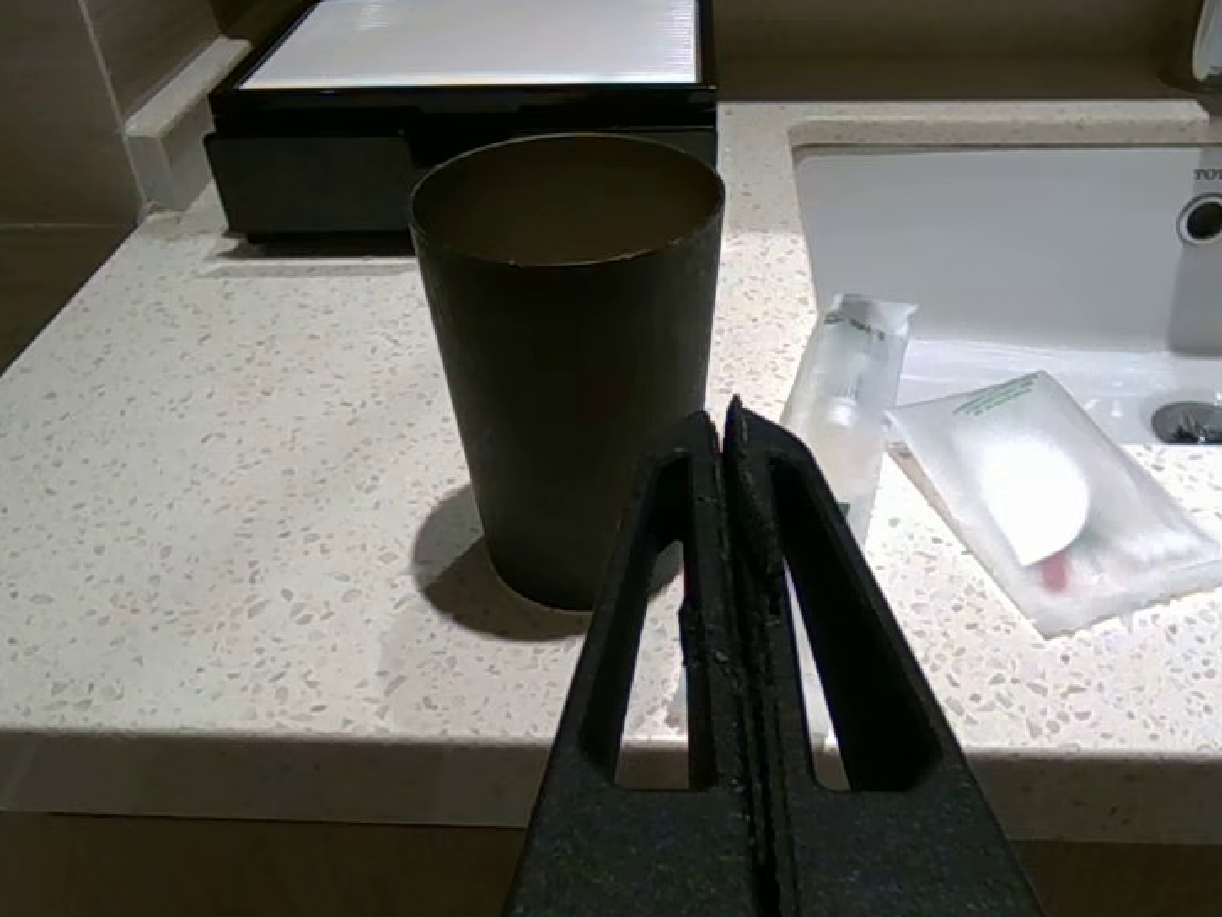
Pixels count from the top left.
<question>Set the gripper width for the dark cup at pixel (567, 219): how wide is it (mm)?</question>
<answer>68 millimeters</answer>
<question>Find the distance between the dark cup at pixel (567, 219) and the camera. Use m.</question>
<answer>0.309 meters</answer>
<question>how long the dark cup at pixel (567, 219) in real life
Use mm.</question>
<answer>129 millimeters</answer>
